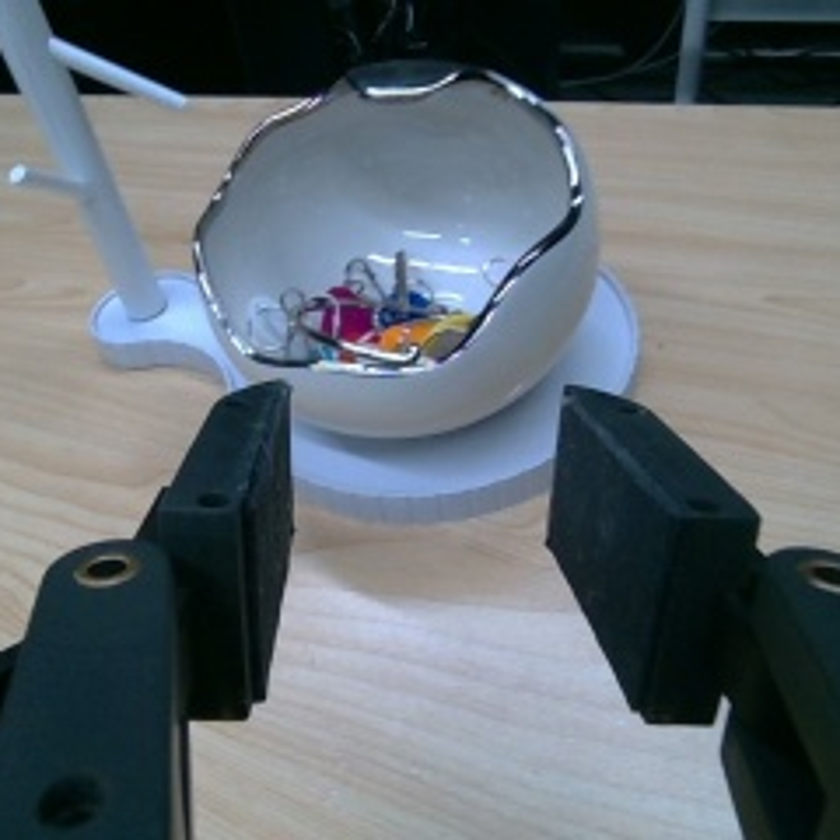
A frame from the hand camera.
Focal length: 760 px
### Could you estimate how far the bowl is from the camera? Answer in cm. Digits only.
31.8

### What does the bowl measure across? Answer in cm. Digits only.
12.5

